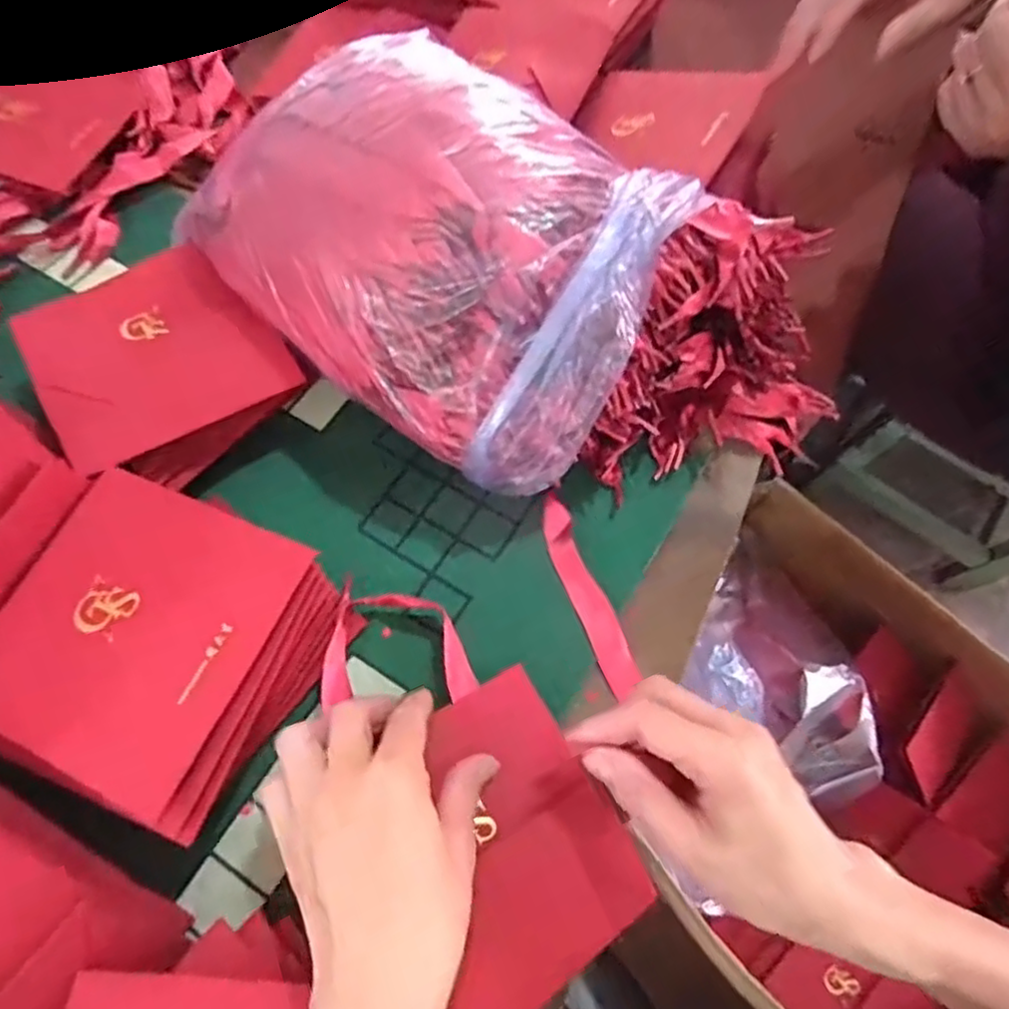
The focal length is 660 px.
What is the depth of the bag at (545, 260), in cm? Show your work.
Endpoints: (228, 148), (797, 441)
Real size ≈ 39.8 cm
Size in pixels = √((797 - 228)² + (441 - 148)²) = 640 px
Depth = focal length × real size / size in pixels = 660 × 39.8 / 640 = 41.0 cm
